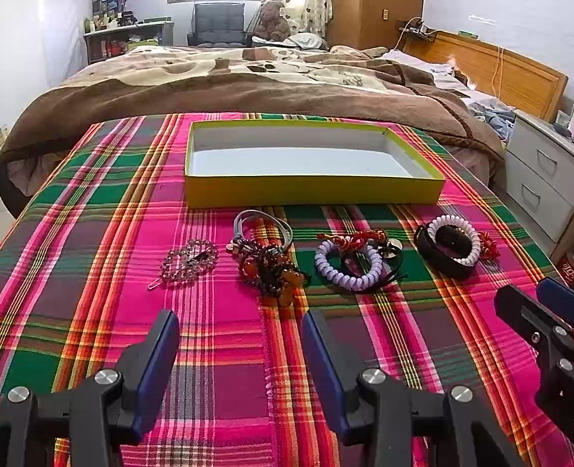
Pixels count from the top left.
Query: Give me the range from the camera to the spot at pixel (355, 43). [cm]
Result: Approx. 205.8cm.
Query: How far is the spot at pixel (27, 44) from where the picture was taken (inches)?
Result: Approx. 43.8in.
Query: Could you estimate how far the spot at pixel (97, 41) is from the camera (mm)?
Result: Approx. 1943mm.
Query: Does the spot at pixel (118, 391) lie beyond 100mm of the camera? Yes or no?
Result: No.
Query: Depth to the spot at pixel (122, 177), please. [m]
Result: Approx. 0.308m.
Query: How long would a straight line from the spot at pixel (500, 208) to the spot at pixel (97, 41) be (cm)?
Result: Approx. 298.0cm.
